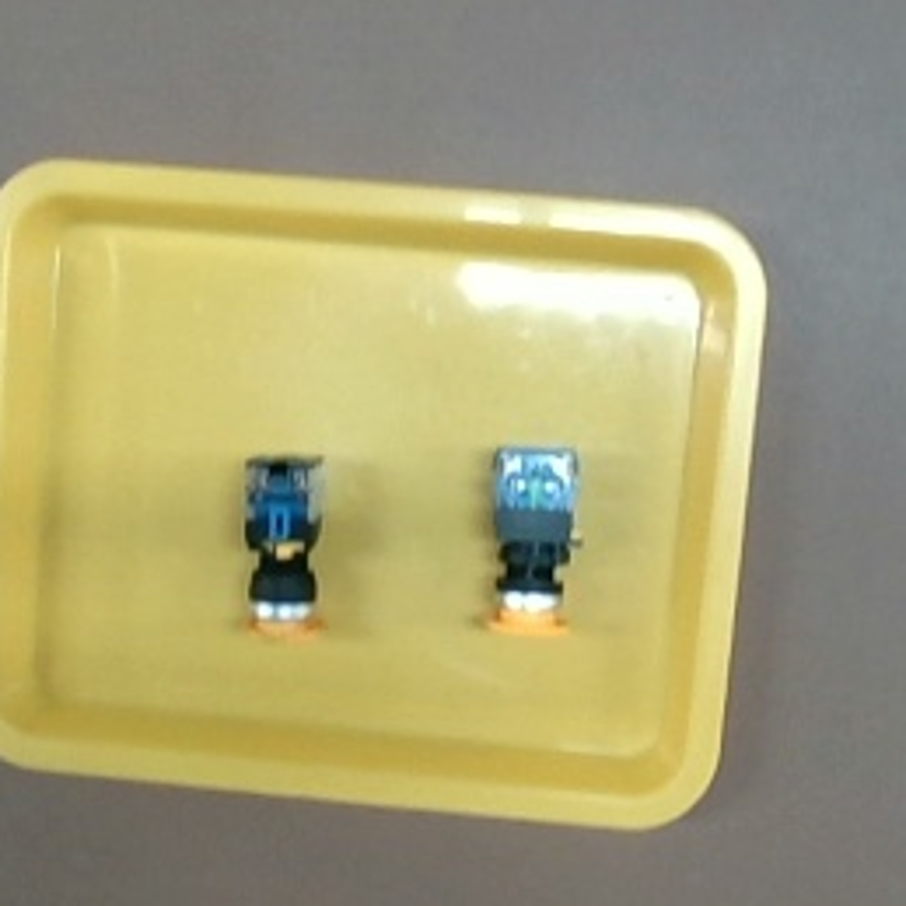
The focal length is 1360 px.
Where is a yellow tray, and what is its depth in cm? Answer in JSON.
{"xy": [180, 327], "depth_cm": 59.8}
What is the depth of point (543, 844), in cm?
60.5
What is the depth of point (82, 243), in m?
0.597
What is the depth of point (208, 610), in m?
0.608
